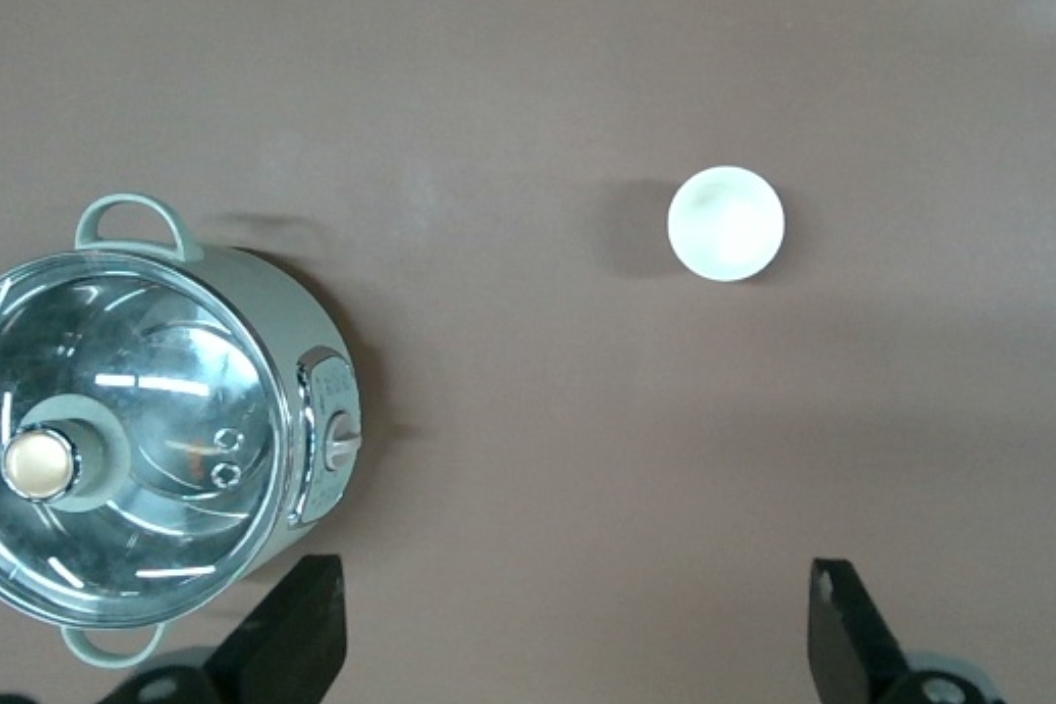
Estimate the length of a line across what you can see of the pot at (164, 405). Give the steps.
Actual size: about 24.0 cm
Edges: (13, 270), (248, 571)
Size in the image = sqrt((248 - 13)^2 + (571 - 270)^2) = 382 px
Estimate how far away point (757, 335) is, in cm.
61.7
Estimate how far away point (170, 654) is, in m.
0.63
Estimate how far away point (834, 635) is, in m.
0.13
